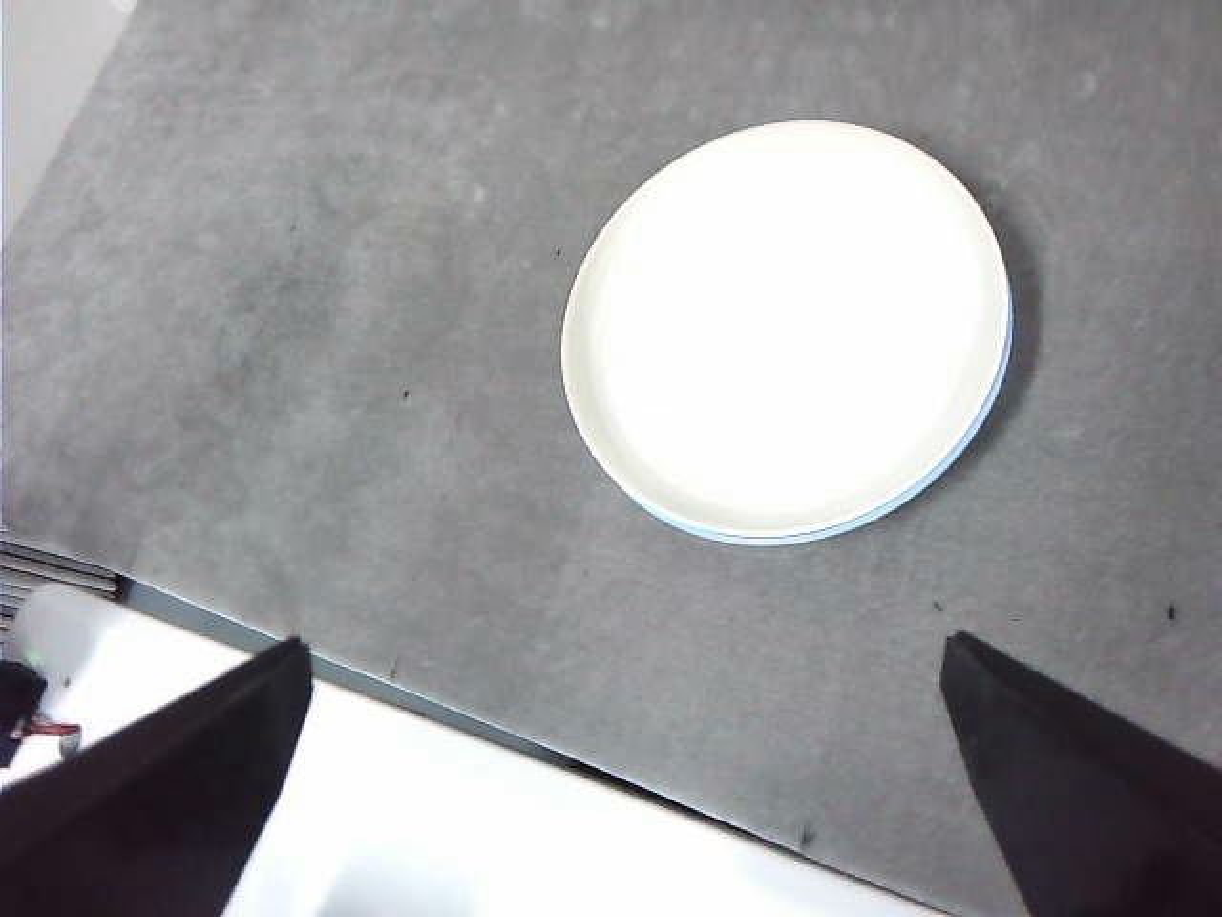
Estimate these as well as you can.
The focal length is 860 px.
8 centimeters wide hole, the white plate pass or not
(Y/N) N
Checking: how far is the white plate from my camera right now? Approximately 41.3 centimeters
